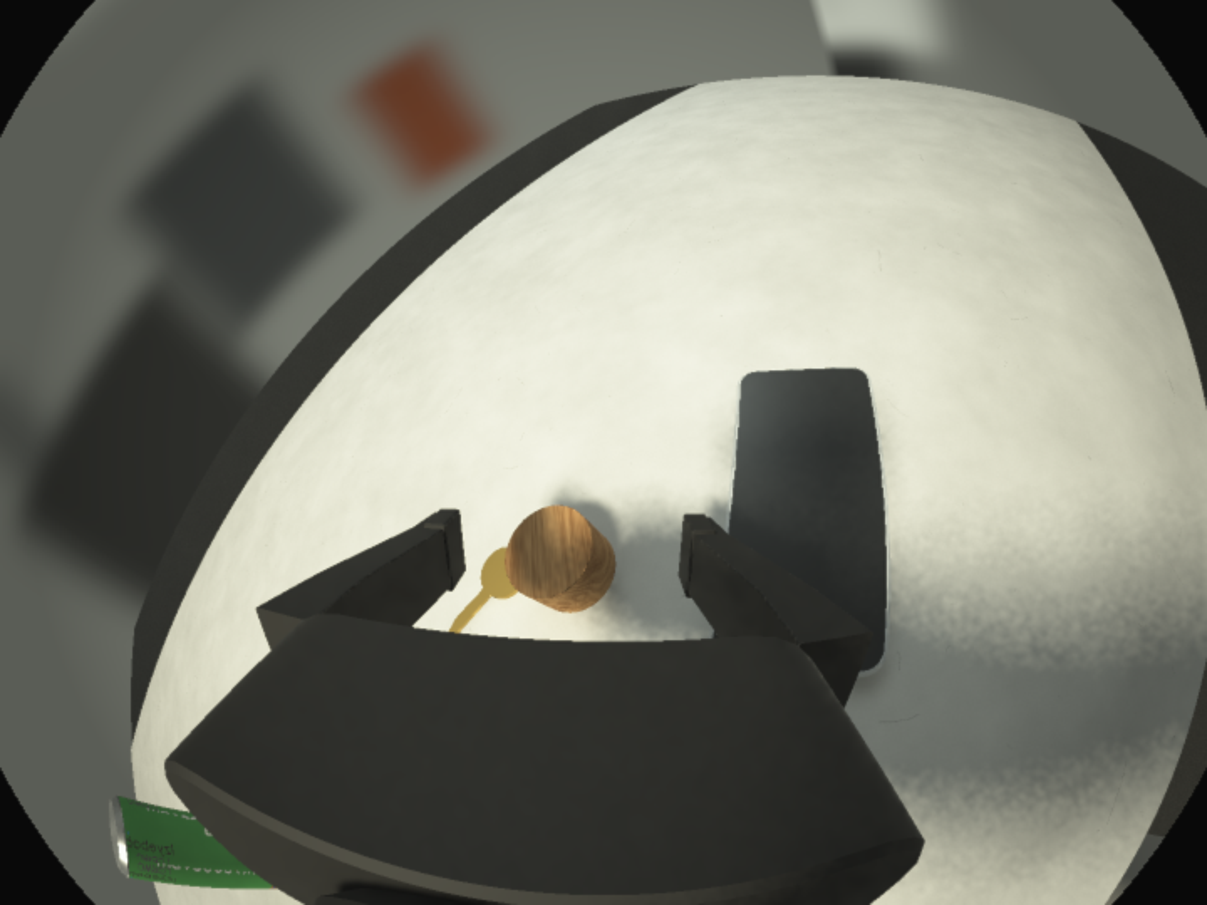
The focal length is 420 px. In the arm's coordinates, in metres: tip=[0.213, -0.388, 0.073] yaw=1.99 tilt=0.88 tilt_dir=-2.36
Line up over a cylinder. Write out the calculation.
Cylinder: pixel (560, 560)
Where the gripper would land if lowered vertically: (622, 585)
Error right in the image ≈ -0.017 m
Error up in the image ≈ 0.005 m
Image right, in the arm's axes = (cos(yaw), sin(yaw)) = (cos(1.99), sin(1.99)) = (-0.407, 0.913)
Image up, in the arm's axes = (-sin(yaw), cos(yaw)) = (-0.913, -0.407)
Move = error right × image right + error up × image up = -0.017 × (-0.407, 0.913) + 0.005 × (-0.913, -0.407) = (0.002, -0.018) m
Goal = tip + move = (0.213, -0.388) + (0.002, -0.018) = (0.215, -0.406) m
Length of the move = √(0.002² + (-0.018)²) = 0.018 m
Lined up before the move (within 0.02 m)? 0.018 < 0.02, so yes
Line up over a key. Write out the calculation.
Key: pixel (488, 590)
Where the gripper would land if lowered vertically: (622, 585)
Error right in the image ≈ -0.070 m
Error up in the image ≈ 0.003 m
Image right, in the arm's axes = (cos(yaw), sin(yaw)) = (cos(1.99), sin(1.99)) = (-0.407, 0.913)
Image up, in the arm's axes = (-sin(yaw), cos(yaw)) = (-0.913, -0.407)
Move = error right × image right + error up × image up = -0.070 × (-0.407, 0.913) + 0.003 × (-0.913, -0.407) = (0.026, -0.065) m
Goal = tip + move = (0.213, -0.388) + (0.026, -0.065) = (0.239, -0.453) m
Length of the move = √(0.026² + (-0.065)²) = 0.070 m
Lined up before the move (within 0.02 m)? 0.070 ≥ 0.02, so no
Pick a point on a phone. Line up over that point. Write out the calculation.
Phone: pixel (815, 488)
Where the gripper would land if lowered vertically: (622, 585)
Error right in the image ≈ 0.088 m
Error up in the image ≈ 0.024 m
Image right, in the arm's axes = (cos(yaw), sin(yaw)) = (cos(1.99), sin(1.99)) = (-0.407, 0.913)
Image up, in the arm's axes = (-sin(yaw), cos(yaw)) = (-0.913, -0.407)
Move = error right × image right + error up × image up = 0.088 × (-0.407, 0.913) + 0.024 × (-0.913, -0.407) = (-0.058, 0.071) m
Goal = tip + move = (0.213, -0.388) + (-0.058, 0.071) = (0.155, -0.317) m
Length of the move = √((-0.058)² + 0.071²) = 0.092 m
Lined up before the move (within 0.02 m)? 0.092 ≥ 0.02, so no
